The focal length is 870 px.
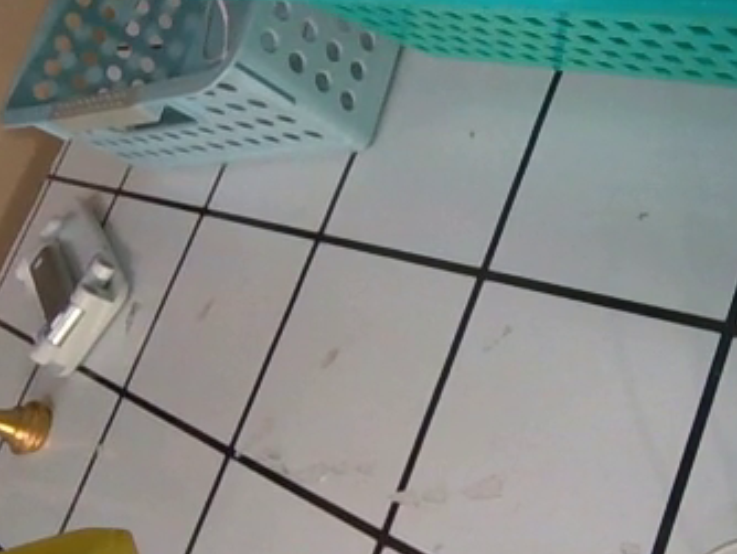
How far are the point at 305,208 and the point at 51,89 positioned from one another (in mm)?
175

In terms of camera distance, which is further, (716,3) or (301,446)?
(301,446)

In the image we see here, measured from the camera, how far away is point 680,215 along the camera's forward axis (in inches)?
10.66

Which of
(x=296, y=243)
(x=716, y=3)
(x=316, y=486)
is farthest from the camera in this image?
(x=296, y=243)

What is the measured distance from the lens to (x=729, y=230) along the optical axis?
25.7cm

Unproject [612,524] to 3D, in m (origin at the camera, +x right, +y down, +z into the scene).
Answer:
(0.072, 0.073, 0.252)

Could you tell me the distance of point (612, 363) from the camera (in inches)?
10.65

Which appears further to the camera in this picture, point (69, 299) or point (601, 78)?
point (69, 299)

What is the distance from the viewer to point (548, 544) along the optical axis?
0.868 ft

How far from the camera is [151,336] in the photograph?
462 millimetres

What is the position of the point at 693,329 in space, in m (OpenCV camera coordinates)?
(0.098, 0.016, 0.254)

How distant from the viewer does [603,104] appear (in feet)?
1.012

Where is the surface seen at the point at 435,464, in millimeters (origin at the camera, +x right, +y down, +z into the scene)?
(24, 65, 306)

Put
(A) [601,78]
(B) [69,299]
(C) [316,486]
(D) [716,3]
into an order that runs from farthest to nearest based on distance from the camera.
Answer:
(B) [69,299] > (C) [316,486] > (A) [601,78] > (D) [716,3]

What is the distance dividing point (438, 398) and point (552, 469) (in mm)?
57

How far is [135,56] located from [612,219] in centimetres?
33.3

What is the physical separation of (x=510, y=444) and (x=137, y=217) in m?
0.303

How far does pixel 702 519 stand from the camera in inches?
9.19

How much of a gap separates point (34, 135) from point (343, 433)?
0.454m

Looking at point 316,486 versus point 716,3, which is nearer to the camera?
point 716,3

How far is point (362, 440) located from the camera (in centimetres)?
33.3

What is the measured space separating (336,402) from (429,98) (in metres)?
0.135

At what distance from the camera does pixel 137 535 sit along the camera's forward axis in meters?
0.408
